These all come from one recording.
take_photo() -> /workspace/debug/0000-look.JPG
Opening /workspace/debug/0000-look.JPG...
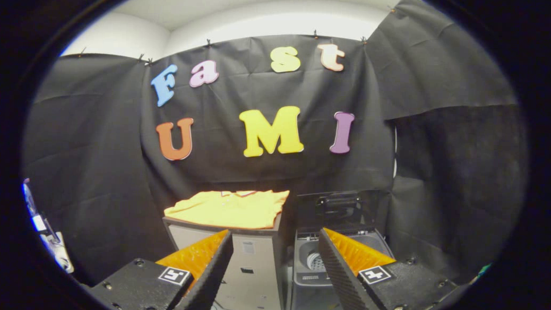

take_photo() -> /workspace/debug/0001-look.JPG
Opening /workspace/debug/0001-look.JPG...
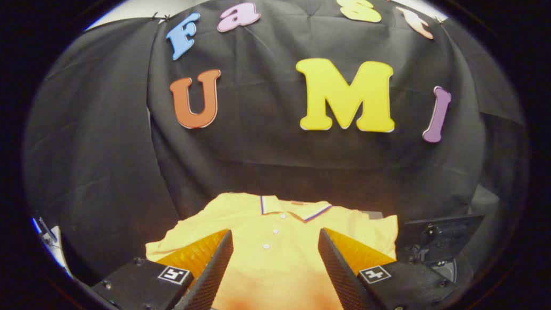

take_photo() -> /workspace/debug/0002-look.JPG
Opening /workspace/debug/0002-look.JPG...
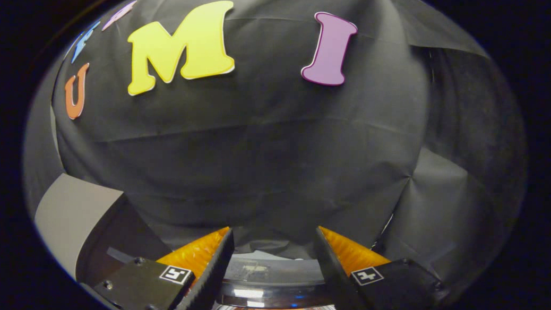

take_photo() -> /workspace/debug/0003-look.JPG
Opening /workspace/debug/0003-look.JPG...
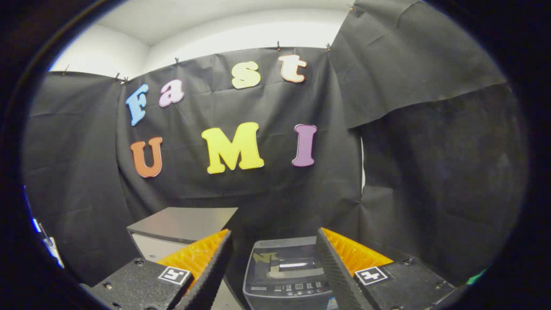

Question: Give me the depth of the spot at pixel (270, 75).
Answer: 1051 mm.

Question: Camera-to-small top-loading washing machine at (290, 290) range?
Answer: 362 mm.

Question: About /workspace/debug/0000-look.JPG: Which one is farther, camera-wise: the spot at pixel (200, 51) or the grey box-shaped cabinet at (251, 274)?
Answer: The spot at pixel (200, 51).

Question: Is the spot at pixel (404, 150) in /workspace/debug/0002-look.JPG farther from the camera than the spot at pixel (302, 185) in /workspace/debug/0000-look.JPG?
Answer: No.

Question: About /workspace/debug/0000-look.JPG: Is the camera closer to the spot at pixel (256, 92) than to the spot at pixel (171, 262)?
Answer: No.

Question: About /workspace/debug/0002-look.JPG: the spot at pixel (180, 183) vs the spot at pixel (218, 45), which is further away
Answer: The spot at pixel (180, 183).

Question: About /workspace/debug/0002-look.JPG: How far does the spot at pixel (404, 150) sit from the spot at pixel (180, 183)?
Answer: 813 mm.

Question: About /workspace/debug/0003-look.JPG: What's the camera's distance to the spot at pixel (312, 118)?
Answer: 1044 mm.

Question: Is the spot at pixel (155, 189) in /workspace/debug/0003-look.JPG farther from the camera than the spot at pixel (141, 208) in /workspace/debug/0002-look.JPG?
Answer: Yes.

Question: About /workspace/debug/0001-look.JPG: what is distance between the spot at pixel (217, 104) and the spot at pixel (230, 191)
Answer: 481 mm.

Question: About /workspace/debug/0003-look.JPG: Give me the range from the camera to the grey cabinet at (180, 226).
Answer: 458 mm.

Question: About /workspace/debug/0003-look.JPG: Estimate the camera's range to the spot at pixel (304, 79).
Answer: 1063 mm.

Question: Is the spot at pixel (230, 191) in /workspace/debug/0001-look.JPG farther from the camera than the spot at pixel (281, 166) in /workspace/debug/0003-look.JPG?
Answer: No.

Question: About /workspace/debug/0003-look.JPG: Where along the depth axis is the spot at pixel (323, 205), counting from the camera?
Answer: 1030 mm.

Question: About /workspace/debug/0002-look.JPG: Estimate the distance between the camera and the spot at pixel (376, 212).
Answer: 515 mm.

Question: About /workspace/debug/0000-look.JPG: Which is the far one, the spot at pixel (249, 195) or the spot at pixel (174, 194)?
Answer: The spot at pixel (174, 194).

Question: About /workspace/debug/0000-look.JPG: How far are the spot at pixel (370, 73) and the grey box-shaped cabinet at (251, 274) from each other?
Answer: 1443 mm.

